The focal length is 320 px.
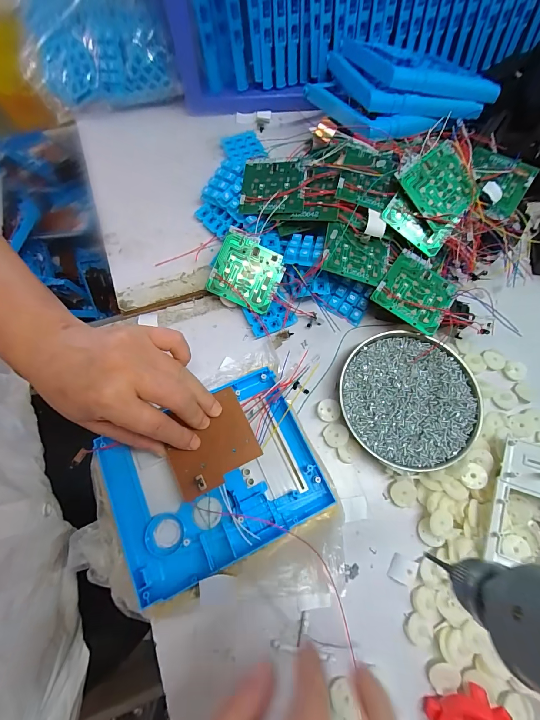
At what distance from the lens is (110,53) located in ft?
1.367

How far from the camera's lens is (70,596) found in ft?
0.972

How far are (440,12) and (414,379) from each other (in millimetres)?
481

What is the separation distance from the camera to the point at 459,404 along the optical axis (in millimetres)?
318

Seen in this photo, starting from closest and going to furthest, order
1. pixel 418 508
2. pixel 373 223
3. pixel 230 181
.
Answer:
1. pixel 418 508
2. pixel 373 223
3. pixel 230 181

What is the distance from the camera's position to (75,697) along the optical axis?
0.308 meters

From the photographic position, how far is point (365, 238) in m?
0.347

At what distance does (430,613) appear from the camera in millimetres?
274

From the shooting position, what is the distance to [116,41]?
41.1cm

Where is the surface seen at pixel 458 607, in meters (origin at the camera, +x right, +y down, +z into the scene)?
(0.156, 0.205, 0.269)

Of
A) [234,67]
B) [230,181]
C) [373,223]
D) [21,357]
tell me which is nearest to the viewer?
[21,357]

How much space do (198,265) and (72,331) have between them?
16.7cm

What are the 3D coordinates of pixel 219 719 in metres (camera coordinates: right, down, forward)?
(-0.024, 0.170, 0.153)

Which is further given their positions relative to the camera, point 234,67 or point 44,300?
point 234,67

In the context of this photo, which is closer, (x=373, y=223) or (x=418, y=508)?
(x=418, y=508)

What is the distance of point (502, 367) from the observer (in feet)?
1.149

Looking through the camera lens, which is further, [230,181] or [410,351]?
[230,181]

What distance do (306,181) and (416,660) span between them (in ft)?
1.504

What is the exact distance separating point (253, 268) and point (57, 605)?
0.360m

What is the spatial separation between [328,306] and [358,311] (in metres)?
0.034

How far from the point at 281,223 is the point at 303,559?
0.336 meters

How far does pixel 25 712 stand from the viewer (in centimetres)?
23.2

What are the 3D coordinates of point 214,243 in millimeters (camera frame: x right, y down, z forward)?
(-66, -139, 385)
